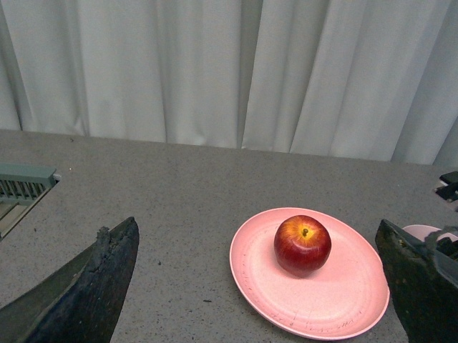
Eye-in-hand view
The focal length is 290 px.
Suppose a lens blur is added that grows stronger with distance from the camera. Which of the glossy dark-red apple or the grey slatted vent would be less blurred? The glossy dark-red apple
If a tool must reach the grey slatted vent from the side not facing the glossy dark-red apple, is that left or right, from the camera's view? Left
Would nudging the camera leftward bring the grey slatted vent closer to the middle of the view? Yes
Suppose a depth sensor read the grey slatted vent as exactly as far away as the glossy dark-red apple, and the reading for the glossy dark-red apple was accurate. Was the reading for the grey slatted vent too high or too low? Too low
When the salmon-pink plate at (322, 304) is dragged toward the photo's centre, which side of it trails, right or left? Right
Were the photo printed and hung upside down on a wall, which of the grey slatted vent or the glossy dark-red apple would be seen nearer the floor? The grey slatted vent
